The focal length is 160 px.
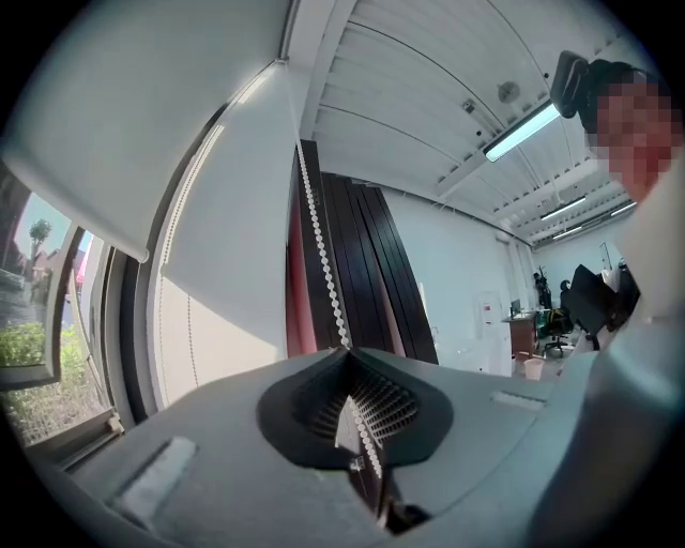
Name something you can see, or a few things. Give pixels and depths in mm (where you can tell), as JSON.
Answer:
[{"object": "white wall", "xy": [461, 278], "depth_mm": 1909}, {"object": "white ceiling", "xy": [406, 74]}]

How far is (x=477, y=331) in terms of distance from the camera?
170.0 centimetres

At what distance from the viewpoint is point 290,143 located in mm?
334

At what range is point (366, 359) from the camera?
0.295 ft

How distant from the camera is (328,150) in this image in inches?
58.33

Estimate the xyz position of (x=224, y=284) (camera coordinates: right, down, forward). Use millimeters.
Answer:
(-190, 21, 225)

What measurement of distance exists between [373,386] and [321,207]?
37.2cm

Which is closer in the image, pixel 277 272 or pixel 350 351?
pixel 350 351

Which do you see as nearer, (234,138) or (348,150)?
(234,138)

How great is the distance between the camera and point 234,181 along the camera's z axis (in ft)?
0.877

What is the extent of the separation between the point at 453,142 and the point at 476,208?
1.791m

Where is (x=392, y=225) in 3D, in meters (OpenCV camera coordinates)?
(0.185, -0.173, 0.579)

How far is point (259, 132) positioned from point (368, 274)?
51.2 centimetres

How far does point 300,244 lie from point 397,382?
0.320 m

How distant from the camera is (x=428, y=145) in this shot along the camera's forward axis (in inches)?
53.96

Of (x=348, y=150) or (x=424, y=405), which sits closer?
(x=424, y=405)

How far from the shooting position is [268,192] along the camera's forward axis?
0.285m

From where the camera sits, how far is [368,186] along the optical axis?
0.602 m
